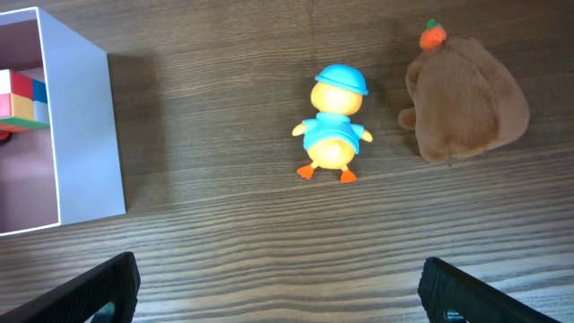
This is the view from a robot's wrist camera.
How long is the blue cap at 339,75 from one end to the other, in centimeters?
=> ~4.2 cm
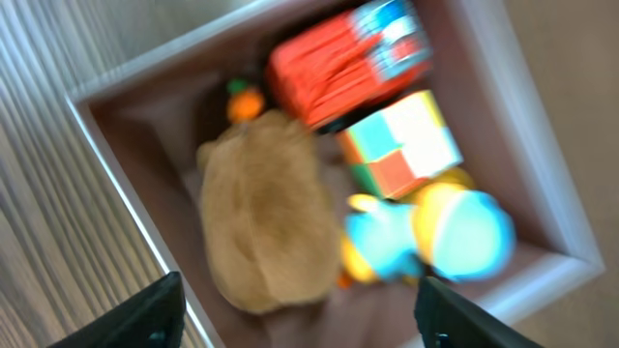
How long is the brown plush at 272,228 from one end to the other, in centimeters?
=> ~10.4 cm
